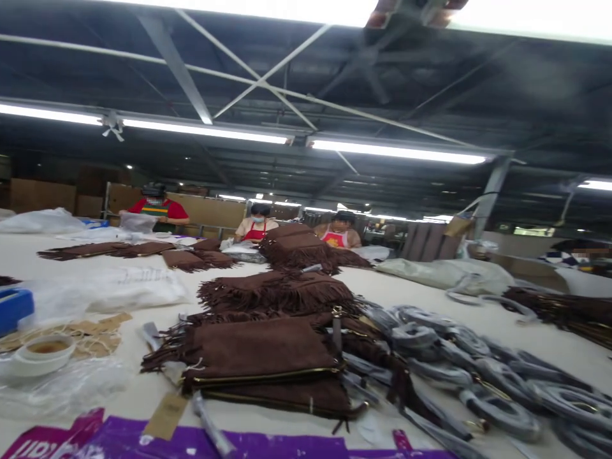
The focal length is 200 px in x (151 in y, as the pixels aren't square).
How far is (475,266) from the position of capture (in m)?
1.648

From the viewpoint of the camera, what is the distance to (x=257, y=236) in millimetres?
2038

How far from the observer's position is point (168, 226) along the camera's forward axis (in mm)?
1840

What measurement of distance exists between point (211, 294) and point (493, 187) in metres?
1.995

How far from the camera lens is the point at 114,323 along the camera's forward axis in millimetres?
407

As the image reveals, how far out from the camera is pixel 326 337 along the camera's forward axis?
511 mm

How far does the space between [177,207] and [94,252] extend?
1.143 m

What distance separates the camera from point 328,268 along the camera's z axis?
1234mm

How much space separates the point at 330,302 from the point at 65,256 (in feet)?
3.903

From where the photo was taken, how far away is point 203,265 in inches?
36.77

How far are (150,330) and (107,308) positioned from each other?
169 mm

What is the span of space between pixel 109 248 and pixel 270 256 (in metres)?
0.926

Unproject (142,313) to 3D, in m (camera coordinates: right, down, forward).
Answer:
(-0.445, 0.311, 0.467)

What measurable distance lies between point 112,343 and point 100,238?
1.172m

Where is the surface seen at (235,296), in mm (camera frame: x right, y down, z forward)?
(-232, 294, 630)

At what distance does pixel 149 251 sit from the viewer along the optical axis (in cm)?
97.4

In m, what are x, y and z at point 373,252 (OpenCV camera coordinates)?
(0.548, 0.258, 1.911)

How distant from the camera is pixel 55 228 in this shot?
1006mm
